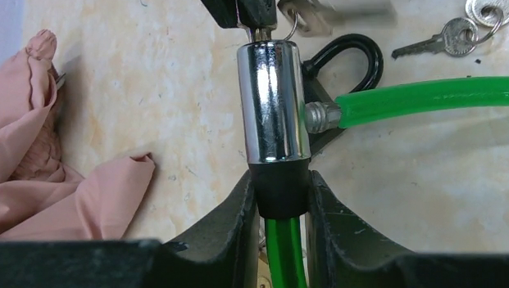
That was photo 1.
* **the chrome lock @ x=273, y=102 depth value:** 0.111 meters
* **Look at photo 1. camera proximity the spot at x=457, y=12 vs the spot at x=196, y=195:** the spot at x=457, y=12
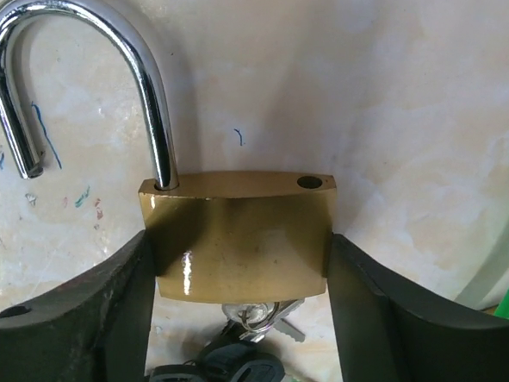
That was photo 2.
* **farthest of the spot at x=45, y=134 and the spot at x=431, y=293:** the spot at x=45, y=134
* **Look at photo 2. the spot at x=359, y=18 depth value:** 0.111 meters
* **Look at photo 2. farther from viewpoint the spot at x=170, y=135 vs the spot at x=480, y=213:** the spot at x=480, y=213
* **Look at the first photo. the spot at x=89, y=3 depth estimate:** 0.448 meters
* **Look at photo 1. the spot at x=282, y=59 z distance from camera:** 0.111 meters
